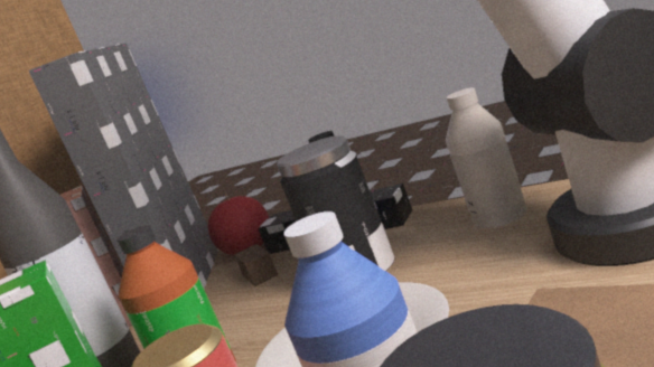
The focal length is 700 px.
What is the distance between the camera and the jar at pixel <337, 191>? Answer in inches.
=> 26.4 inches
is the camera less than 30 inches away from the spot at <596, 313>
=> yep
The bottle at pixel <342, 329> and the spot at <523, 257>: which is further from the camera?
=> the spot at <523, 257>
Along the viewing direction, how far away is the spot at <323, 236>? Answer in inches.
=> 14.7 inches
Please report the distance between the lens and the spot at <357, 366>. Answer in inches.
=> 14.6 inches
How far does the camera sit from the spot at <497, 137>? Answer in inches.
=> 27.6 inches
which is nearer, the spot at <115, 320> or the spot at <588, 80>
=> the spot at <588, 80>
